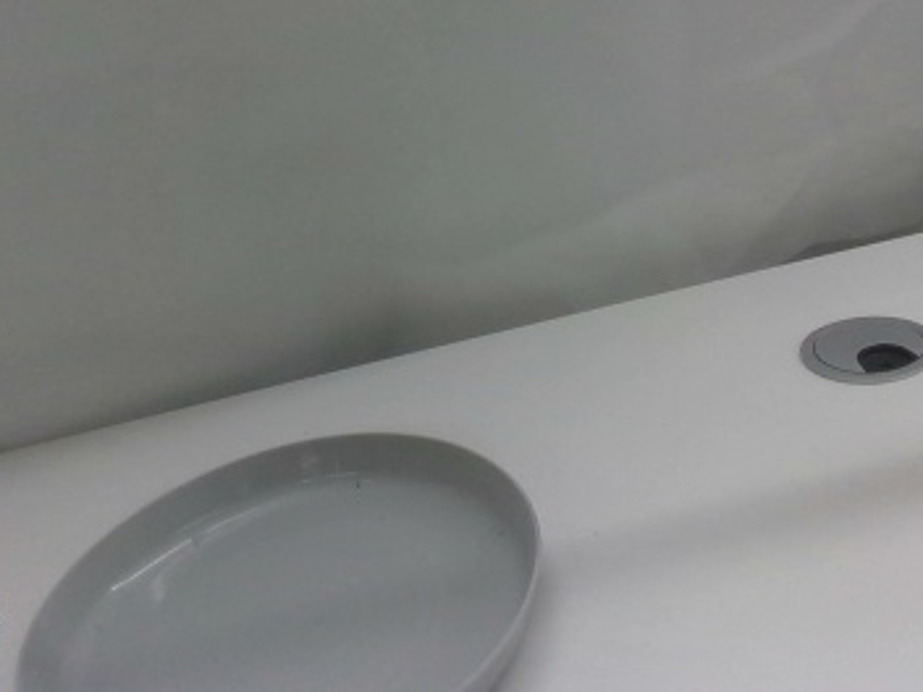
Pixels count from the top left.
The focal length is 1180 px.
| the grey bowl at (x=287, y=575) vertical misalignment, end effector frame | Down by 22cm. |
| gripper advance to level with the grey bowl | 28cm. |
